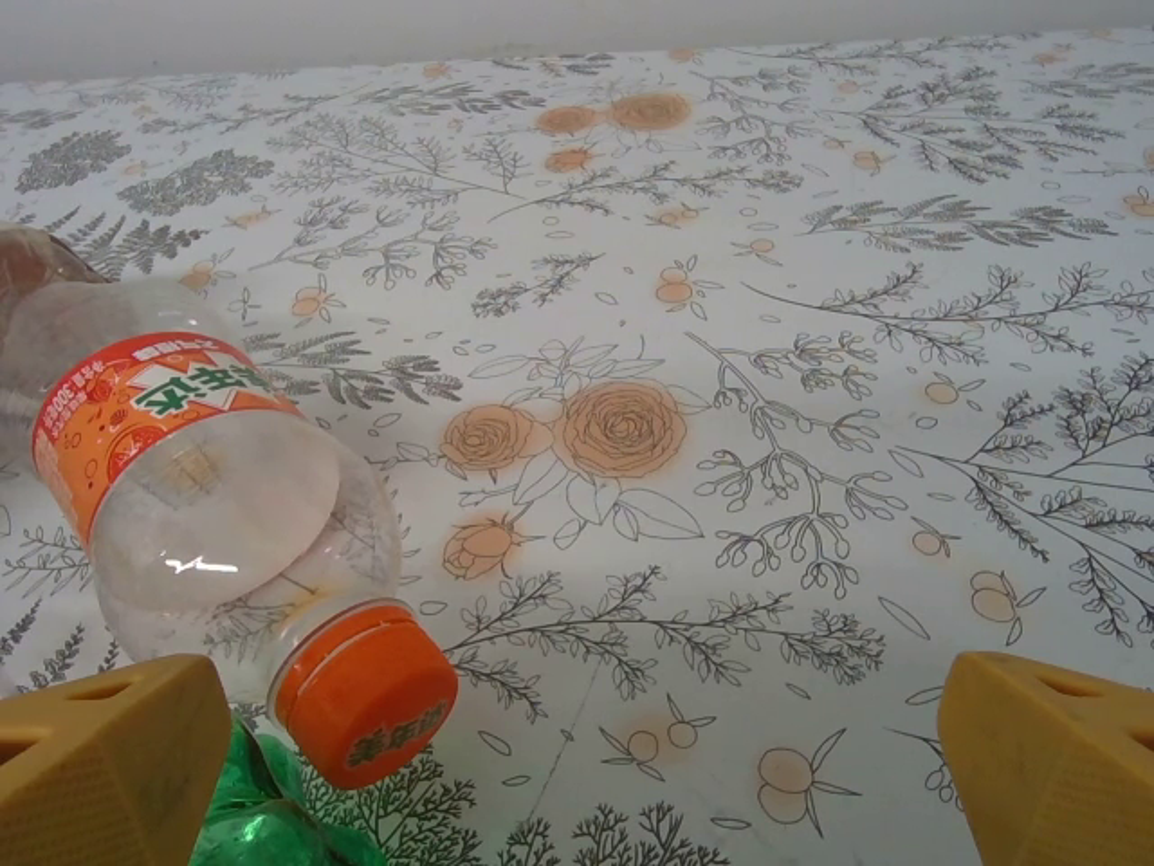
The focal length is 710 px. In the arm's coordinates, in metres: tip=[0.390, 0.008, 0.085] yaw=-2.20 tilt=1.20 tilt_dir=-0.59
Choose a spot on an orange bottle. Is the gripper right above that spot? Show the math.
Orange bottle: pixel (199, 488)
Going straight down, the gripper lands at: (617, 828)
Gap right in the picture: about -0.083 m
Gap up in the picture: about 0.052 m
Picture right, in the arm's axes = (cos(yaw), sin(yaw)) = (cos(-2.20), sin(-2.20)) = (-0.589, -0.808)
Picture up, in the arm's axes = (-sin(yaw), cos(yaw)) = (0.808, -0.589)
Move = gap right * picture right + gap up * picture up = -0.083 * (-0.589, -0.808) + 0.052 * (0.808, -0.589) = (0.091, 0.036) m
Target = tip + move = (0.390, 0.008) + (0.091, 0.036) = (0.481, 0.044) m
Distance to move = sqrt(0.091^2 + 0.036^2) = 0.098 m
Lined up (within 0.02 m)? 0.098 >= 0.02, so no
